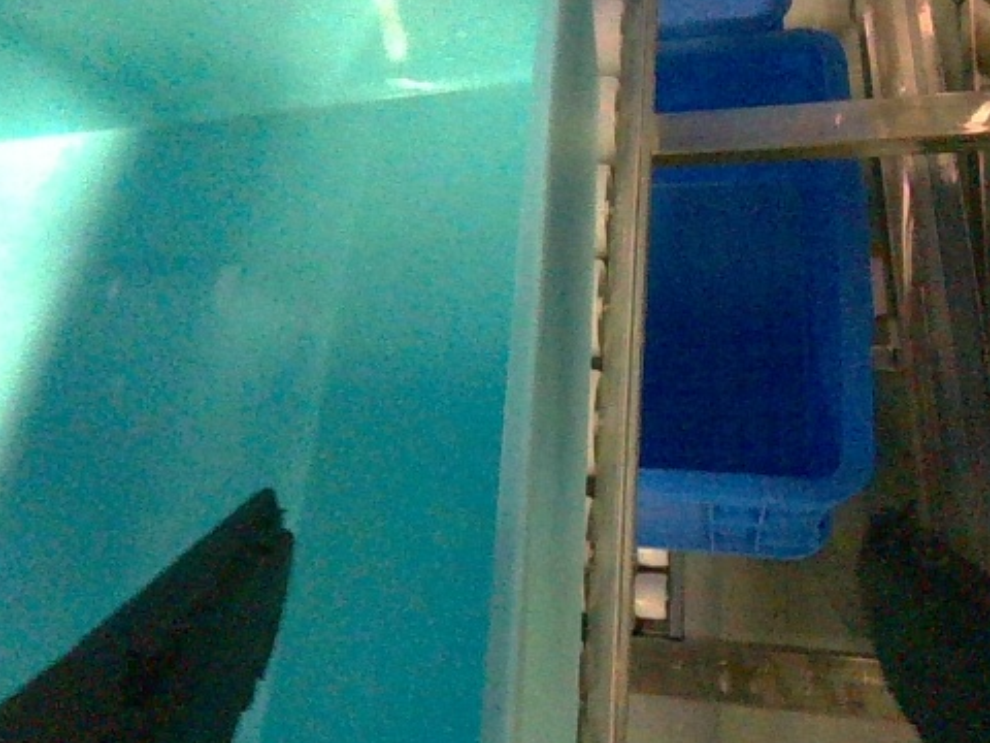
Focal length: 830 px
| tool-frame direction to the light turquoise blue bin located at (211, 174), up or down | down |
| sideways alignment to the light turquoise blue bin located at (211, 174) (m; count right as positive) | -0.107 |
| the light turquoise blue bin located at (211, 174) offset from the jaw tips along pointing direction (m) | 0.184 |
